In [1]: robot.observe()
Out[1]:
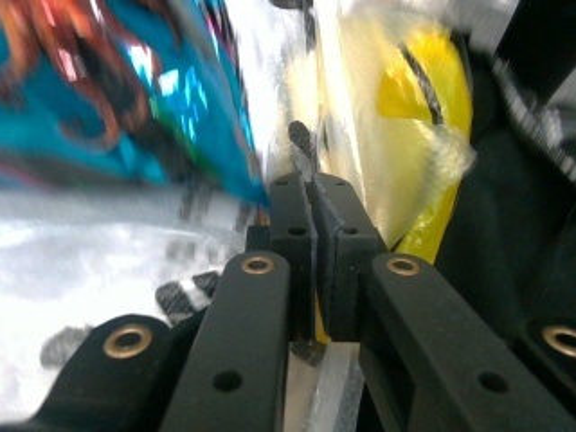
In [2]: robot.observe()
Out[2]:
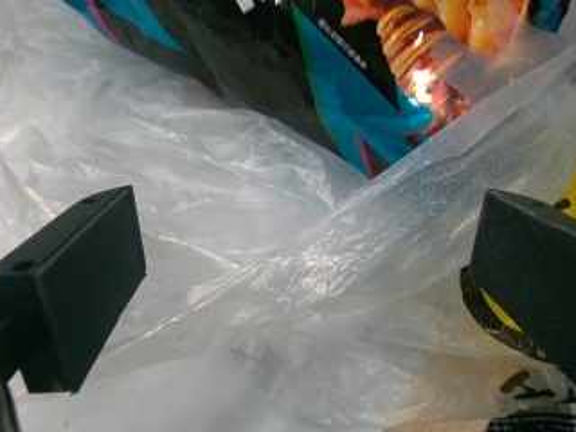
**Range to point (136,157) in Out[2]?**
18.5cm

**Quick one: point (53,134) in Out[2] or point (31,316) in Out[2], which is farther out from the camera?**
point (53,134) in Out[2]

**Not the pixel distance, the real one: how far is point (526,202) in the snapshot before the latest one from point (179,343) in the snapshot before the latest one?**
18.2cm

